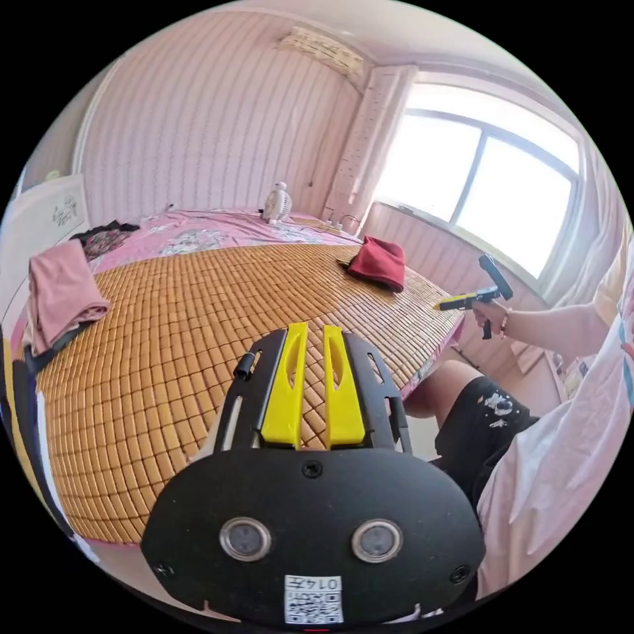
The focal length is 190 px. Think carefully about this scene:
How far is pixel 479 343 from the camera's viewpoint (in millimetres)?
1405

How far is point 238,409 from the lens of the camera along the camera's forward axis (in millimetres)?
69

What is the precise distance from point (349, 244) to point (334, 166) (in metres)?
1.570

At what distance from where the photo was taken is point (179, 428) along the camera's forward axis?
214 millimetres

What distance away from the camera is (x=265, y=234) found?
1.048 meters

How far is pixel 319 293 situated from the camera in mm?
630

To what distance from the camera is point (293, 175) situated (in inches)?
68.71

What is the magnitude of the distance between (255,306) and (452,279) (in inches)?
71.05

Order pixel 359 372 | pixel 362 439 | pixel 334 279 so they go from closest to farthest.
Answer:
pixel 362 439, pixel 359 372, pixel 334 279

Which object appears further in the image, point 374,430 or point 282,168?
point 282,168

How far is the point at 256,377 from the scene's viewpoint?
0.266 feet

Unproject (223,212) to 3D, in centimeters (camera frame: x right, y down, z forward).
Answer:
(-84.6, -99.5, 135.4)

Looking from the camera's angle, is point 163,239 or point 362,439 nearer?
point 362,439

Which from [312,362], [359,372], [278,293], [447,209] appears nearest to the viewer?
[359,372]

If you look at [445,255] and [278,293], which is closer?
[278,293]

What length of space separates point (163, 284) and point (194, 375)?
14.69 inches

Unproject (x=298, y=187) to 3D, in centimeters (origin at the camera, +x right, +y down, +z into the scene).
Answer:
(-25.0, -165.3, 188.8)

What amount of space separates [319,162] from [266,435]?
2665 mm

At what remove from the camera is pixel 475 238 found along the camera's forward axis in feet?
4.391

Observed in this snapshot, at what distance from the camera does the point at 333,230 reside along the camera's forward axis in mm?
1512

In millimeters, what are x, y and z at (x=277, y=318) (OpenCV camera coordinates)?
(-108, -15, 476)

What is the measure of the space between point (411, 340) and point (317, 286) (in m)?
0.370

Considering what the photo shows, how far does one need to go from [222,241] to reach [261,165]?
1.374 metres
